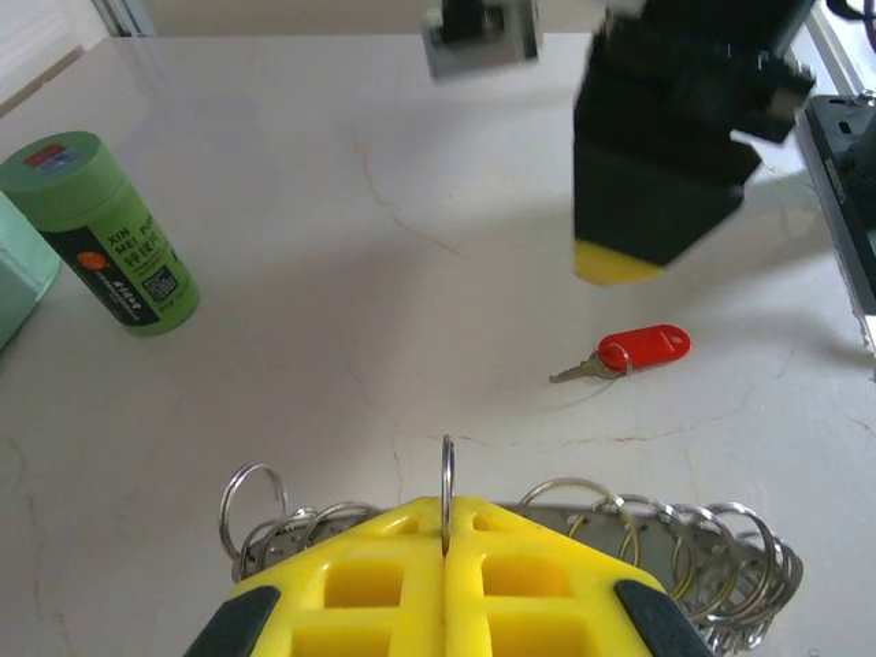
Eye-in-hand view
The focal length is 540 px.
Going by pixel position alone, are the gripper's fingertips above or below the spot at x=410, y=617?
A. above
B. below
A.
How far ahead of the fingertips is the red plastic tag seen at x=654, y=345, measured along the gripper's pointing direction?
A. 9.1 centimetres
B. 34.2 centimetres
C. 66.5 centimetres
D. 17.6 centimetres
D.
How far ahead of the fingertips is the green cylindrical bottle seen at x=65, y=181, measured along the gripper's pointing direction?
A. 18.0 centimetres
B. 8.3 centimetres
A.
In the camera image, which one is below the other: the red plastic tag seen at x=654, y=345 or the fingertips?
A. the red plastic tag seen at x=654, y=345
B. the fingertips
B.
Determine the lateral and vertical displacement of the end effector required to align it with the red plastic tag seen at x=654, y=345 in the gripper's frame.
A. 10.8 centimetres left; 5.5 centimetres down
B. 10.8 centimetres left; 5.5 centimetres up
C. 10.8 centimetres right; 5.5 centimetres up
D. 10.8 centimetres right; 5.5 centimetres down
D.
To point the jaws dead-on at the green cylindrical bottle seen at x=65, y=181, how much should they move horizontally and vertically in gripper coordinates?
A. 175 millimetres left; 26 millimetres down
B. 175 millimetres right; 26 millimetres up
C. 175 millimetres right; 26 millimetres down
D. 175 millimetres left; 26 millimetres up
D.
